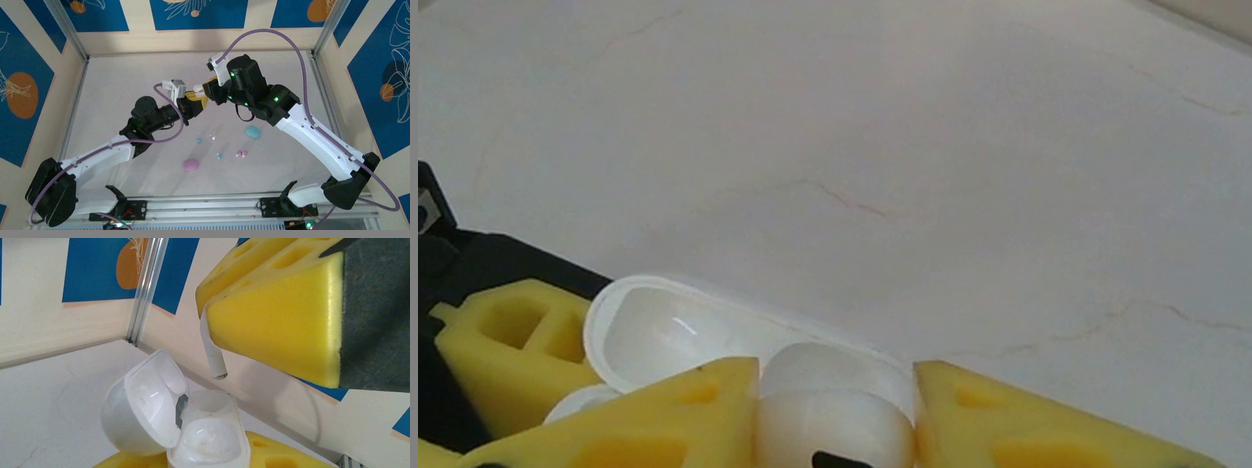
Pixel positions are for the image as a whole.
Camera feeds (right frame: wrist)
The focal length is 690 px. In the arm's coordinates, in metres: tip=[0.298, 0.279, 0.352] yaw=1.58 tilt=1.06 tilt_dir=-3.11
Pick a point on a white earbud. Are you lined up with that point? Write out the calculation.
White earbud: pixel (826, 445)
Where the gripper would land if lowered straight down: (837, 392)
Offset right in the image: about -0.001 m
Offset up in the image: about -0.009 m
Image right, in the arm's axes = (cos(yaw), sin(yaw)) = (cos(1.58), sin(1.58)) = (-0.009, 1.000)
Image up, in the arm's axes = (-sin(yaw), cos(yaw)) = (-1.000, -0.009)
Move = offset right * image right + offset up * image up = -0.001 * (-0.009, 1.000) + (-0.009) * (-1.000, -0.009) = (0.009, -0.001) m
Target = tip + move = (0.298, 0.279) + (0.009, -0.001) = (0.307, 0.278) m
Distance to move = sqrt(0.009^2 + (-0.001)^2) = 0.009 m
Lined up (within 0.02 m)? 0.009 < 0.02, so yes
